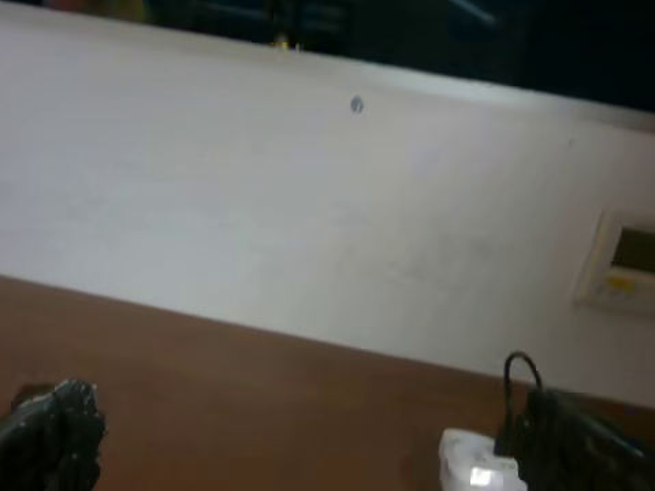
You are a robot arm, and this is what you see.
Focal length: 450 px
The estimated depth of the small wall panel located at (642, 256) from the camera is 581 mm.
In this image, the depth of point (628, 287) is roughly 593 mm.
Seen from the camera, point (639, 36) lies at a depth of 589 mm.
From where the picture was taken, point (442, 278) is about 616 mm away.
